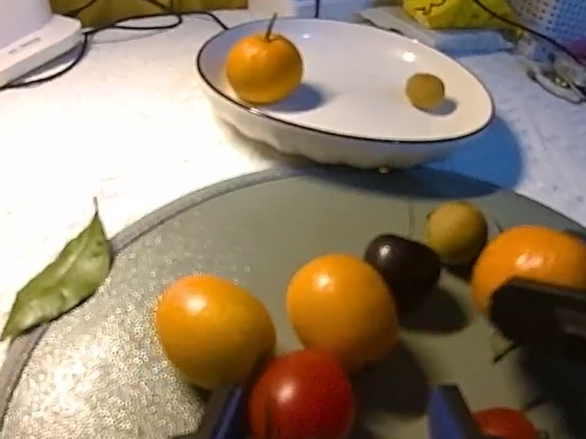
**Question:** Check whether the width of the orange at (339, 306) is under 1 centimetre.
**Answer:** no

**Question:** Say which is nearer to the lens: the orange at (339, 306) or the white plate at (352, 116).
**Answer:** orange

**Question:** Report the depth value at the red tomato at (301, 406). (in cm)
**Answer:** 11.1

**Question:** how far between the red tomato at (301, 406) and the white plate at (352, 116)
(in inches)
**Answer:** 7.8

